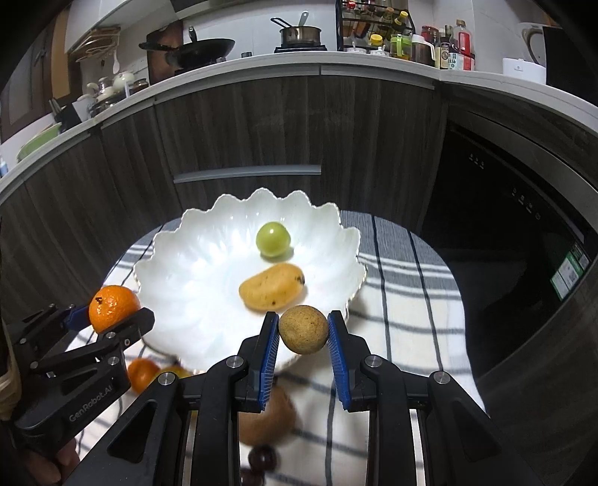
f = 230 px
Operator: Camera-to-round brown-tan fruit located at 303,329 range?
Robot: Approximately 10.3 cm.
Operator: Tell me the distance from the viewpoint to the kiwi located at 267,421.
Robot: Roughly 14.3 cm from the viewpoint.
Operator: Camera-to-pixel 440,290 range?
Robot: Its depth is about 27.9 cm.
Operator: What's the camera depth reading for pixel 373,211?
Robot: Depth: 83.2 cm.
